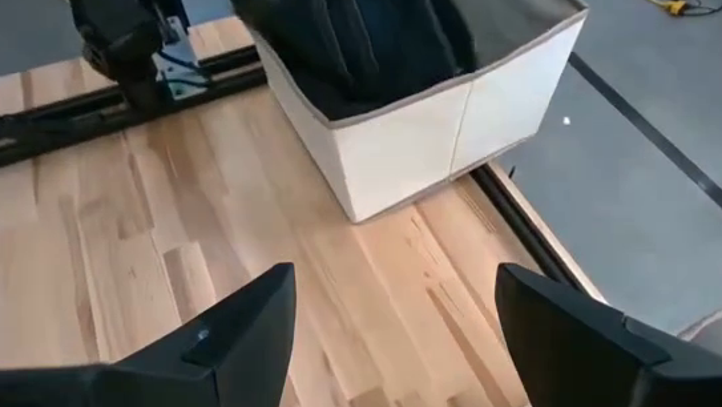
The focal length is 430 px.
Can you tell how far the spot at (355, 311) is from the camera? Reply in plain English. The distance between the lens and the spot at (355, 311) is 0.49 m.
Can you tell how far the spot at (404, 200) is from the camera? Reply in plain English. The distance between the lens and the spot at (404, 200) is 0.55 m.
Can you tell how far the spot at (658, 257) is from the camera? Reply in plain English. The distance between the lens and the spot at (658, 257) is 1.51 m.
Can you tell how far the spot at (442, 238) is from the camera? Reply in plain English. The distance between the lens and the spot at (442, 238) is 0.54 m.
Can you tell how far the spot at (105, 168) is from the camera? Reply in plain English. The distance between the lens and the spot at (105, 168) is 0.59 m.
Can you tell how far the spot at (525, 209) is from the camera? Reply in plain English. The distance between the lens and the spot at (525, 209) is 0.56 m.
